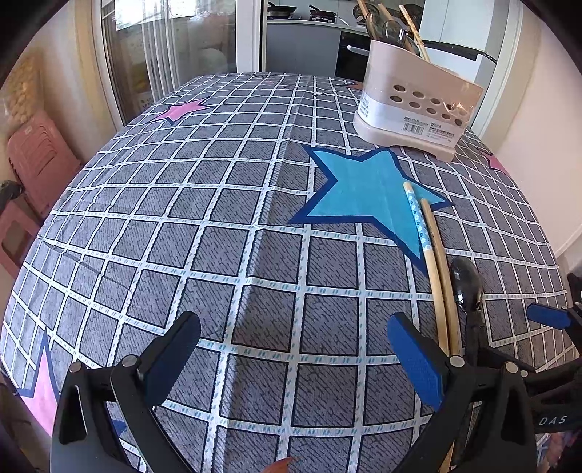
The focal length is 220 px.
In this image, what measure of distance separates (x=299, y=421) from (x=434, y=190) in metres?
0.245

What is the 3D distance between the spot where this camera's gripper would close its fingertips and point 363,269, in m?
0.054

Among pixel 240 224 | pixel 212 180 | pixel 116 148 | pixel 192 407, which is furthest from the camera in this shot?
pixel 116 148

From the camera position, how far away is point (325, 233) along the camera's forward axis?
15.9 cm

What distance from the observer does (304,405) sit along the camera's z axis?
98mm

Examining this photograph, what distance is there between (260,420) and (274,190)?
16.4cm

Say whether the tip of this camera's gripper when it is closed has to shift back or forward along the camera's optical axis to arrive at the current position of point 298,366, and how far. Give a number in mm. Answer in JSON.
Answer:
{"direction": "back", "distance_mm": 20}

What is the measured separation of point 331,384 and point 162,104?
1.677 ft

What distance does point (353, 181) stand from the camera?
0.199 meters

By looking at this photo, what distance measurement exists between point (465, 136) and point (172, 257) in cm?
56.5

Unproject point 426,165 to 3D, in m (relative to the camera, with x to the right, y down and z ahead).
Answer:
(0.164, -0.103, 0.227)

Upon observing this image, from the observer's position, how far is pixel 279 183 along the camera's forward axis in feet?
0.613

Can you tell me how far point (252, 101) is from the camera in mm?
309

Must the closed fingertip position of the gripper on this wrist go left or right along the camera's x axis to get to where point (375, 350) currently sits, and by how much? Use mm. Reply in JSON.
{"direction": "right", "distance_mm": 48}

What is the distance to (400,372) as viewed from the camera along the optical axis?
108mm

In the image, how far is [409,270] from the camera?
0.486 ft

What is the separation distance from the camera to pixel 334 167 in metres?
0.207

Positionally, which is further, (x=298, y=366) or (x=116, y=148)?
(x=116, y=148)

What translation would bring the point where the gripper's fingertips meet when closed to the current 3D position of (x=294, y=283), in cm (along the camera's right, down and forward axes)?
(0.1, -1.3, 0.8)

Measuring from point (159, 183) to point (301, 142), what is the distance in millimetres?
157

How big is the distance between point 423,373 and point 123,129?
486 mm

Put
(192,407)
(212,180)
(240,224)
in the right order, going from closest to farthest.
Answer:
1. (192,407)
2. (240,224)
3. (212,180)

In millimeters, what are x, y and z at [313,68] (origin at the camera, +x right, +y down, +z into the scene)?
(166, -1517, 1442)

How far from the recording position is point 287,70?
1.495m

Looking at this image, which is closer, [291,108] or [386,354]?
[386,354]

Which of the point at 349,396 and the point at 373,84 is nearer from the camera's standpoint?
the point at 349,396

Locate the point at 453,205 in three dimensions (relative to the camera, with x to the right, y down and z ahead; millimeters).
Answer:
(175, -48, 197)
